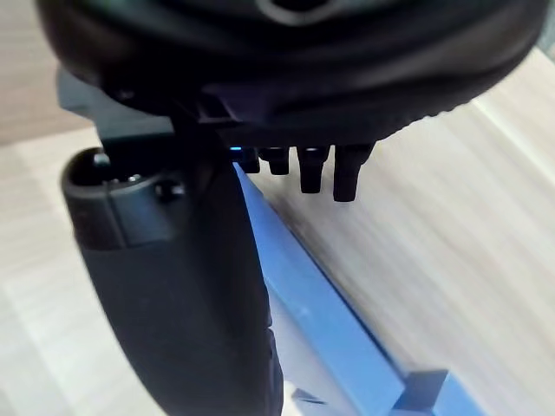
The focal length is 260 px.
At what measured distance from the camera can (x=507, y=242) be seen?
0.449 ft

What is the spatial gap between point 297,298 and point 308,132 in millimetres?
89

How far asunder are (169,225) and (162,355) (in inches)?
1.30

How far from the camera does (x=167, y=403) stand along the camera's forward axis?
0.221 feet

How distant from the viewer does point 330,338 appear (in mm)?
127

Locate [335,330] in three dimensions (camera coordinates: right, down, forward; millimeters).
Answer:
(26, 59, 130)

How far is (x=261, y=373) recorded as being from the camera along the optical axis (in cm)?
7.3

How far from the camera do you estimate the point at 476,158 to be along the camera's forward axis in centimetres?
13.6

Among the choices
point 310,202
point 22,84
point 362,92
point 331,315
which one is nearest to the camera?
point 362,92

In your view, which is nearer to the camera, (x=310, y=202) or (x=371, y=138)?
(x=371, y=138)

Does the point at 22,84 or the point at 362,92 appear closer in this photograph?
the point at 362,92

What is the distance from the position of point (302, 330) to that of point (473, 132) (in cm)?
13.2

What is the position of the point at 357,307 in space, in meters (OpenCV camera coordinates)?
(0.047, 0.061, 0.165)

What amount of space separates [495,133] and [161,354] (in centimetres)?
16.8

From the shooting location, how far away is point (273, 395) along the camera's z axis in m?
0.08

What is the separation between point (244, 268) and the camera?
0.07m

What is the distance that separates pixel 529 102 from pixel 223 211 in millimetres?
154

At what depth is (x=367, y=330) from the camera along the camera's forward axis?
139 mm

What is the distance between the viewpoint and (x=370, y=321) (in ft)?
0.54

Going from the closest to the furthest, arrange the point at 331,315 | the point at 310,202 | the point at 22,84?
the point at 331,315 → the point at 310,202 → the point at 22,84

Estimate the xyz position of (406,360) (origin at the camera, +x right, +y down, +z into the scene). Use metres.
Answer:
(0.074, 0.089, 0.156)

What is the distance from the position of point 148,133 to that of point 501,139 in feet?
0.52
